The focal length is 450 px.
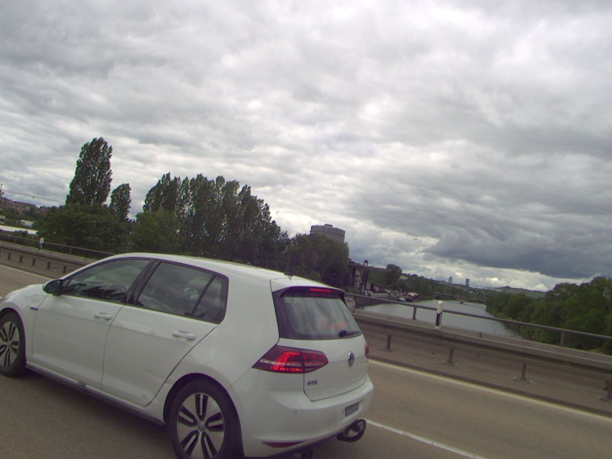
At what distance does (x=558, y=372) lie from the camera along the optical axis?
896 cm

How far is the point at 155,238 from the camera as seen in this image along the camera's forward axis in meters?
70.2

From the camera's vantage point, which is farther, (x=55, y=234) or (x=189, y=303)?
(x=55, y=234)

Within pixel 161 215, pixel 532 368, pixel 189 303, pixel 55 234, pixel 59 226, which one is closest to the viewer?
pixel 189 303

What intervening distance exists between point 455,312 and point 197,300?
8082 mm

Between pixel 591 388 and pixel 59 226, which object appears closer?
pixel 591 388

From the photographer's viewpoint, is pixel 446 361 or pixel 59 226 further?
pixel 59 226

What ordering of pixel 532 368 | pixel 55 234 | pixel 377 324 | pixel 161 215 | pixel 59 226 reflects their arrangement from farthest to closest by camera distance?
pixel 161 215 → pixel 55 234 → pixel 59 226 → pixel 532 368 → pixel 377 324

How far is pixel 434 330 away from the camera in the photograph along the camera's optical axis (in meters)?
9.99

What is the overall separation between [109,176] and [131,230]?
11300 millimetres

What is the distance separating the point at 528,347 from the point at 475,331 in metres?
1.66

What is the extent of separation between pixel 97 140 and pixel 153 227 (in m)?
14.5

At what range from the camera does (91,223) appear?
54942mm

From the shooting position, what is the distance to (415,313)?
34.3ft

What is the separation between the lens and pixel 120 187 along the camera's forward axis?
249 ft

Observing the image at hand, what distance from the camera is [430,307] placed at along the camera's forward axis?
34.2ft

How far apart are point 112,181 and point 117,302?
225ft

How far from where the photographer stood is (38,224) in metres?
56.7

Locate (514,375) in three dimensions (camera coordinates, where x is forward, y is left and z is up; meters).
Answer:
(8.85, -4.11, -2.78)

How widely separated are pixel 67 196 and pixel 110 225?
9.62m

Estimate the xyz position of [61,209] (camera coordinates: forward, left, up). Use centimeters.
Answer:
(5508, 3070, 241)

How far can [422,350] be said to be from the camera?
408 inches

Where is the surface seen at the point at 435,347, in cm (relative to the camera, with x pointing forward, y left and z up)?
(1026, -296, -262)
